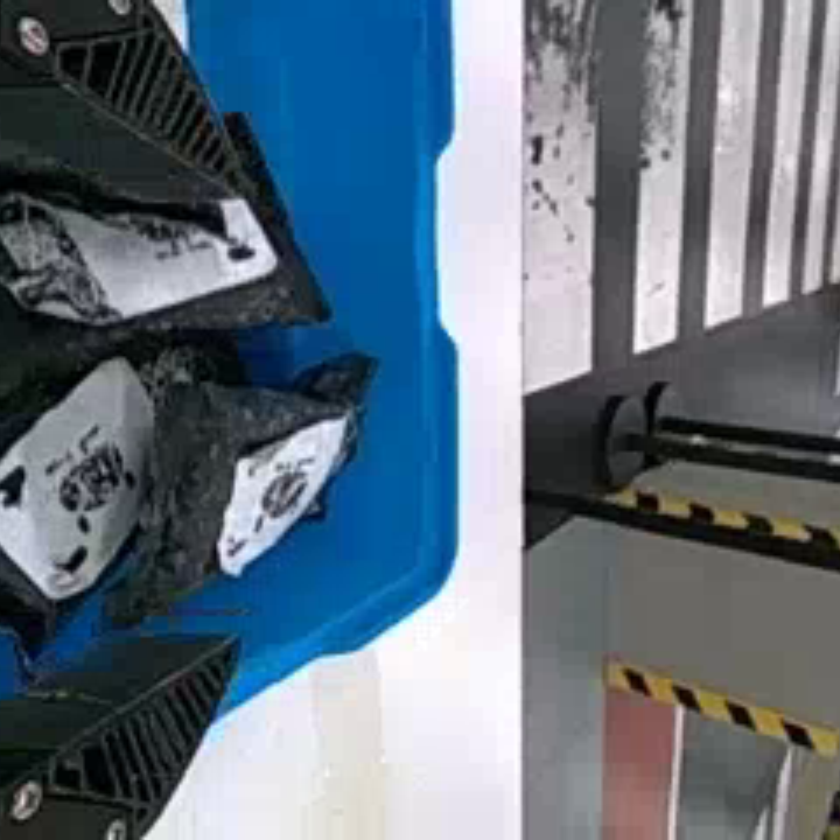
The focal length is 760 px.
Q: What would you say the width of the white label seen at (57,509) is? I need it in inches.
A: ~2.5in
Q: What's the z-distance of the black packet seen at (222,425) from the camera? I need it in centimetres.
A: ~23.9cm
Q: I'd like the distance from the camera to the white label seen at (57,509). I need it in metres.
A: ~0.233m
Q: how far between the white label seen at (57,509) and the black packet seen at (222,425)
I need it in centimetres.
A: ~5.6cm
